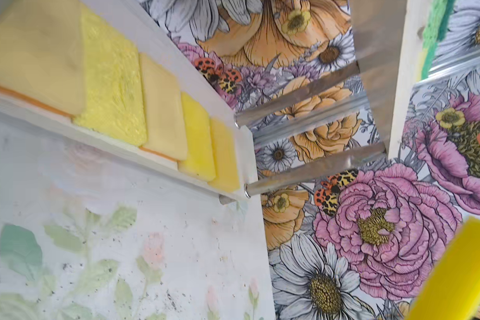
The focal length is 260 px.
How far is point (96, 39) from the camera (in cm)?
26.3
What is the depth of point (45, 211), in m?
0.258
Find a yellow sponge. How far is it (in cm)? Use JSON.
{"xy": [198, 166], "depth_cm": 37.4}
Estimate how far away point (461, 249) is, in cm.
15.8
